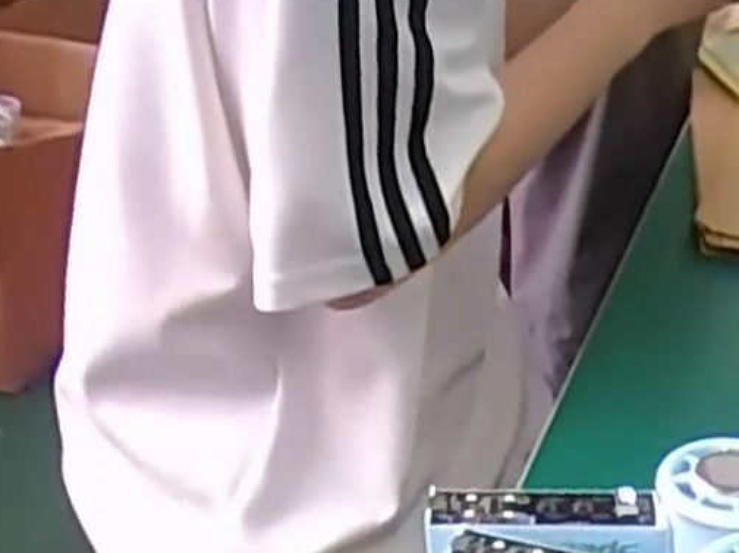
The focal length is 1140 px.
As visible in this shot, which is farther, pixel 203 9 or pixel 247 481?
pixel 247 481

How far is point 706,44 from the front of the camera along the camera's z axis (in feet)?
3.88

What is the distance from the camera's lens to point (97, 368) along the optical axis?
685 millimetres

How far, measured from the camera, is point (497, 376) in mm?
1067

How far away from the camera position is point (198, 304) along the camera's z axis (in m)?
0.66

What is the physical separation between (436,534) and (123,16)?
301mm

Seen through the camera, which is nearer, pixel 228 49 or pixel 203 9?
pixel 203 9

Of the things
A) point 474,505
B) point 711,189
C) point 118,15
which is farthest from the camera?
point 711,189

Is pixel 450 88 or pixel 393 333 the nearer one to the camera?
pixel 450 88

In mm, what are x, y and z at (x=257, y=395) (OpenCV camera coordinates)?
(-65, 70, 675)

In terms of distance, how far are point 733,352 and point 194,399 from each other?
39.1 centimetres

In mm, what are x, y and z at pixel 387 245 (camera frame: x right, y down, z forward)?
(9, -15, 570)

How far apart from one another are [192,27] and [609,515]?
29.0 cm

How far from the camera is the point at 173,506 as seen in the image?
27.42 inches

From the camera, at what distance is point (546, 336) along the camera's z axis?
1.24m

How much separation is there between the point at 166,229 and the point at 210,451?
0.13 m

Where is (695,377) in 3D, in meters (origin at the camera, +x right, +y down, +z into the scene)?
(0.243, 0.075, 0.829)

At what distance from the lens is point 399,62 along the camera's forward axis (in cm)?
58.1

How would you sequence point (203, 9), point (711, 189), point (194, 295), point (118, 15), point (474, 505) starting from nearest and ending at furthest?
point (474, 505) → point (203, 9) → point (118, 15) → point (194, 295) → point (711, 189)

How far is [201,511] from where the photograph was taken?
0.69 meters

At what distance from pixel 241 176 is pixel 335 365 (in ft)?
0.52

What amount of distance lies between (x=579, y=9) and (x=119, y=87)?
0.26 meters

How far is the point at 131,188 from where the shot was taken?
66.8cm
